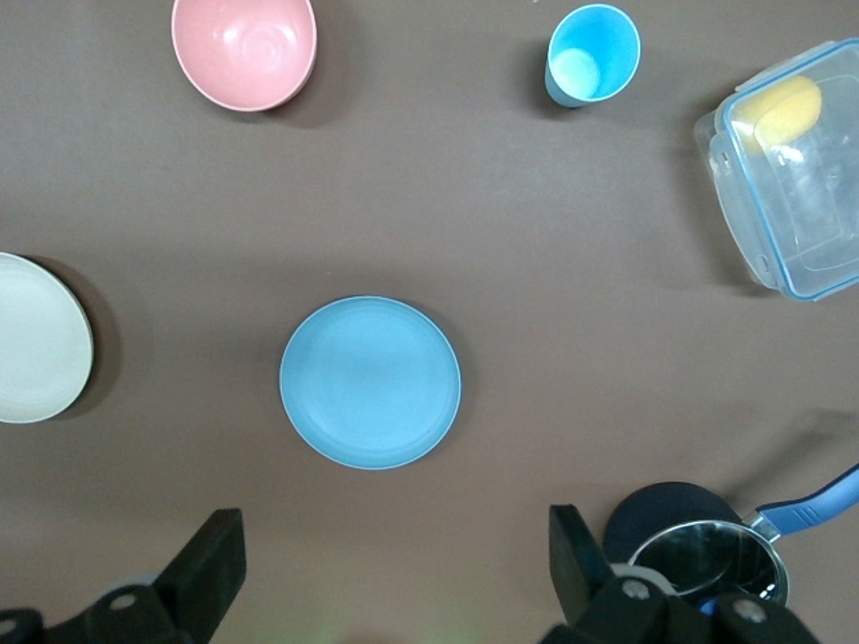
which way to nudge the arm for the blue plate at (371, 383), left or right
left
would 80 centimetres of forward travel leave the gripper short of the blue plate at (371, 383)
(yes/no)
no
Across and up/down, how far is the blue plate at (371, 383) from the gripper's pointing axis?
5.5 centimetres left and 5.6 centimetres down
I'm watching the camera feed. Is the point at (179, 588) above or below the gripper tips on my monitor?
below
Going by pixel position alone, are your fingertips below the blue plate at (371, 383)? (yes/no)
yes
